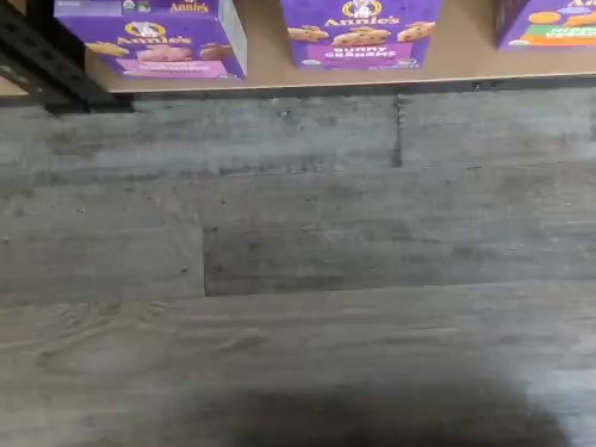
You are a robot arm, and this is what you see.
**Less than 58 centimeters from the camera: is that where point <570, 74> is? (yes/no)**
no

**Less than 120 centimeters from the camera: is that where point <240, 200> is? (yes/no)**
yes

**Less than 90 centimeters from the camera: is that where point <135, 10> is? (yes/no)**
yes

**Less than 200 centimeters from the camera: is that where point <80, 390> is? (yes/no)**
yes

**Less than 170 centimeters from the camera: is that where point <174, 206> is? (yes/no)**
yes

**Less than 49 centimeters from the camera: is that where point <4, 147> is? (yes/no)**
no

